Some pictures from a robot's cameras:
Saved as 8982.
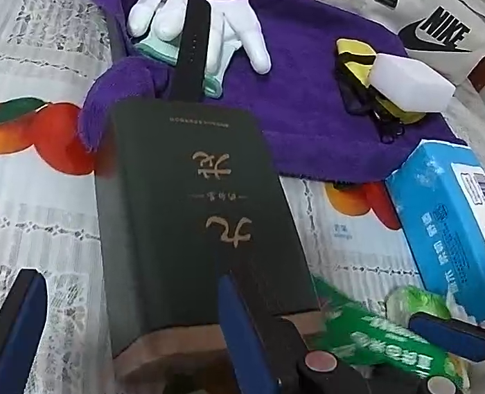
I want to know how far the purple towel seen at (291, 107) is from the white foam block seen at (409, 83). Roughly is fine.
11 centimetres
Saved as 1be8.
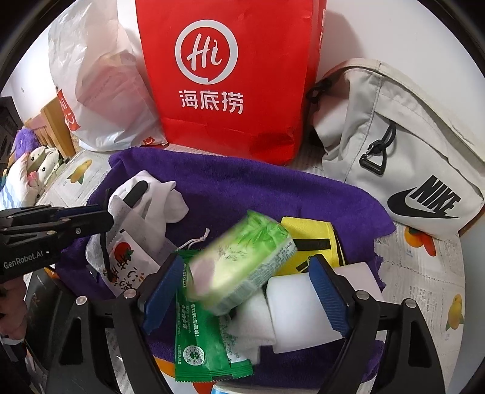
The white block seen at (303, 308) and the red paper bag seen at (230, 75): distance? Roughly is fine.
22 centimetres
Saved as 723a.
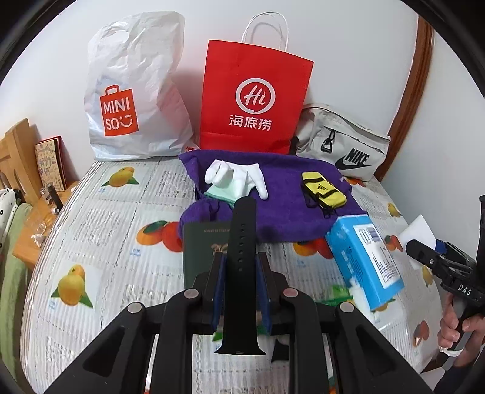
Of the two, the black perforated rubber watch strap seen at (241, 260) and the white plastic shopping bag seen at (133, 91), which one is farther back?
the white plastic shopping bag
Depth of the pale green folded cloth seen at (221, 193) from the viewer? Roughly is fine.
31 centimetres
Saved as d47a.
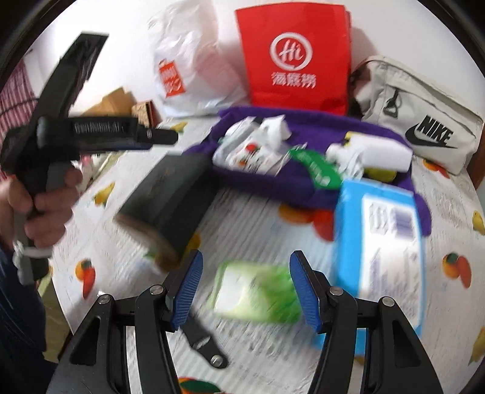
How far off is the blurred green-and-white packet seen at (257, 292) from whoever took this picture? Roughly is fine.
14 centimetres
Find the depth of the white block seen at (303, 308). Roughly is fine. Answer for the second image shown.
9 centimetres
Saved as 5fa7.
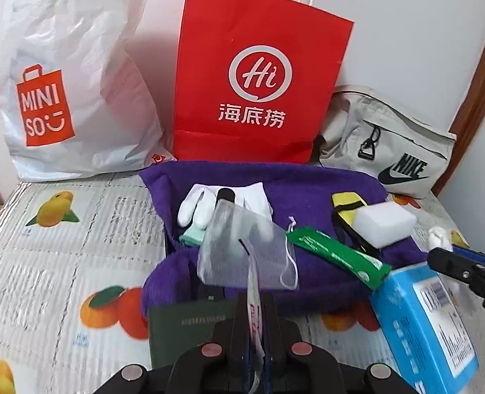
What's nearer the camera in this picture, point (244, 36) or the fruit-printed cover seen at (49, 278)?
the fruit-printed cover seen at (49, 278)
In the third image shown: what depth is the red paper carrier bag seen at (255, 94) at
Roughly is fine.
34 centimetres
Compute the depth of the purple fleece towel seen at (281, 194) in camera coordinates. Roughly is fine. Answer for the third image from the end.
36 centimetres
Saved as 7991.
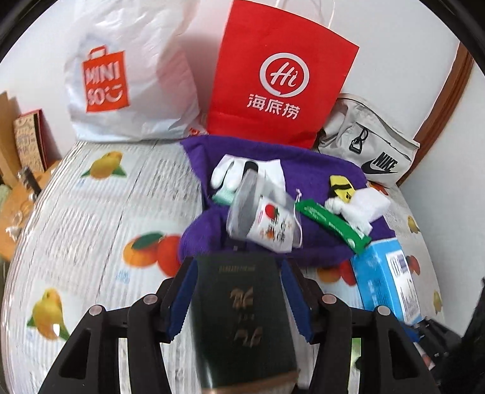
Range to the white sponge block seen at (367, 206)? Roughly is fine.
25 centimetres
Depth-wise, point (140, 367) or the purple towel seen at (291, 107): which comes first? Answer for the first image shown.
point (140, 367)
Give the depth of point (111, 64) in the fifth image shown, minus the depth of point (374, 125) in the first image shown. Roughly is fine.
-16 centimetres
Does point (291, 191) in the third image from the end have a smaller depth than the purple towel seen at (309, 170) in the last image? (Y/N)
Y
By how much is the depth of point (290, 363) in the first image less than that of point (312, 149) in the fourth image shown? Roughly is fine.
20 centimetres
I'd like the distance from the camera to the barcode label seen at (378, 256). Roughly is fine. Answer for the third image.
22 centimetres
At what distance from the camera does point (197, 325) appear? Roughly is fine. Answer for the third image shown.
7 centimetres
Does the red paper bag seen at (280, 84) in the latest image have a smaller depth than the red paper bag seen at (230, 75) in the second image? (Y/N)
N
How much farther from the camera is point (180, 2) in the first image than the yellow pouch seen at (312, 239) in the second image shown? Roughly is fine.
15 centimetres
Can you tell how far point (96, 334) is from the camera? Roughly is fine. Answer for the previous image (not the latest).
18 centimetres
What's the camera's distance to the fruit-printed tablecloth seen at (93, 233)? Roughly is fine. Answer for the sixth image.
18 centimetres
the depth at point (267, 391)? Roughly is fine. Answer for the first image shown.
8 centimetres
